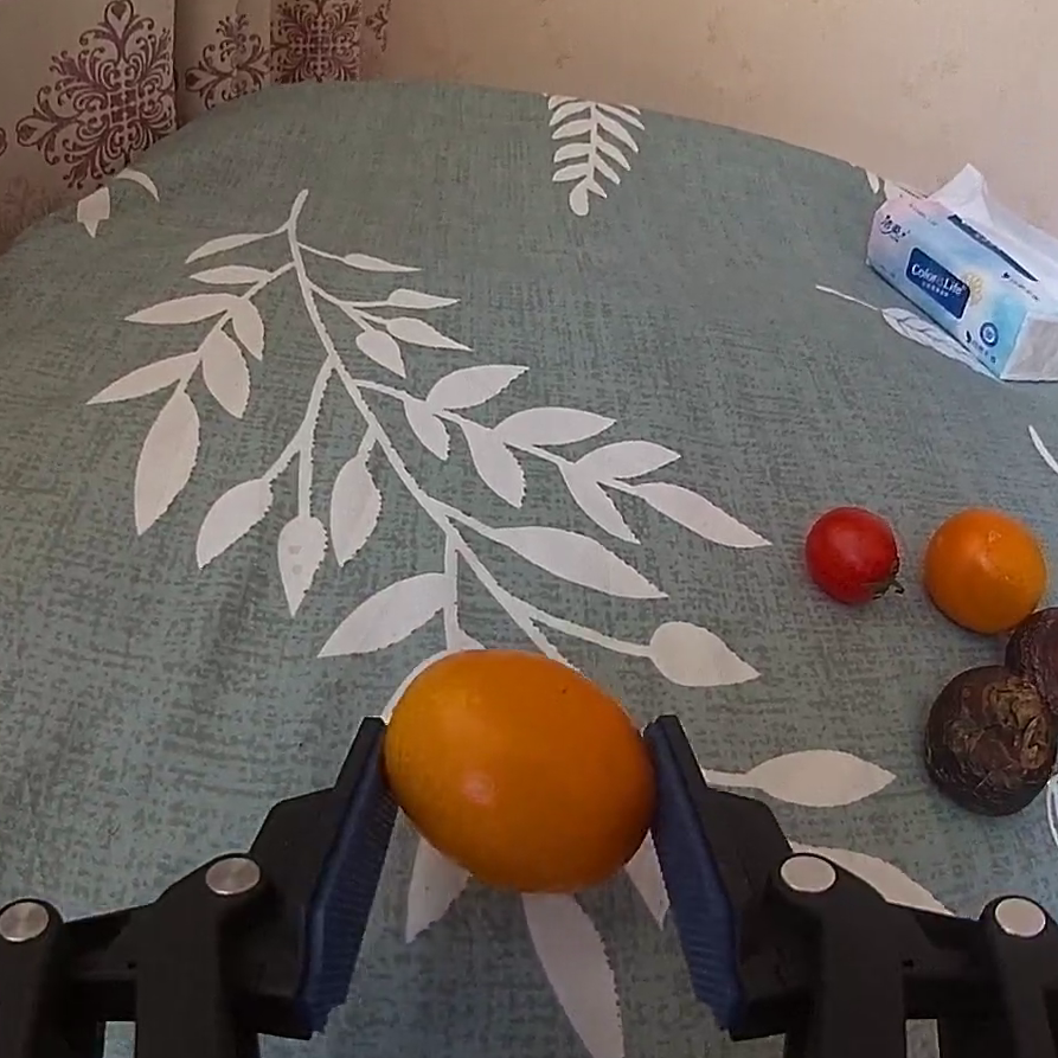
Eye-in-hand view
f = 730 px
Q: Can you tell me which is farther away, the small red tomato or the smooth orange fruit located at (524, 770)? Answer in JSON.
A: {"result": "small red tomato"}
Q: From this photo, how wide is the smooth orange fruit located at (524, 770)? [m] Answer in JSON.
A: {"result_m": 0.042}
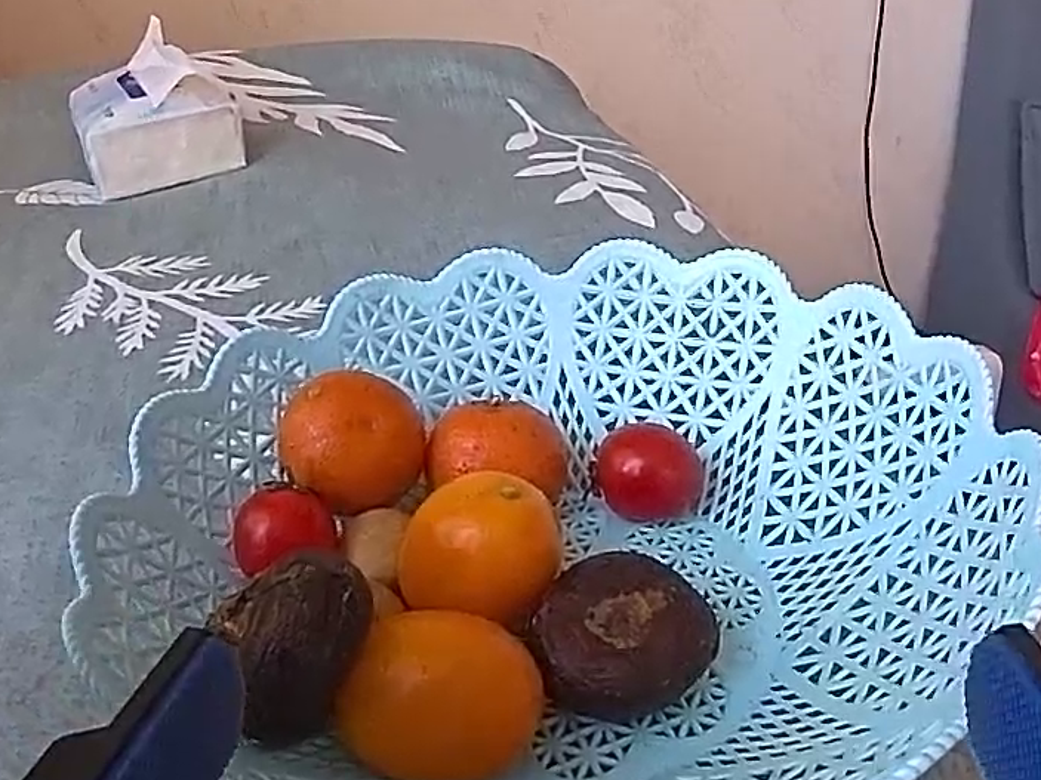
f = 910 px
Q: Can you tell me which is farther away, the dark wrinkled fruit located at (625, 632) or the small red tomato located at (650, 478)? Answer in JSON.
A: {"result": "small red tomato"}
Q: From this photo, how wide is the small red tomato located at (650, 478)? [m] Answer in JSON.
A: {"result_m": 0.030}
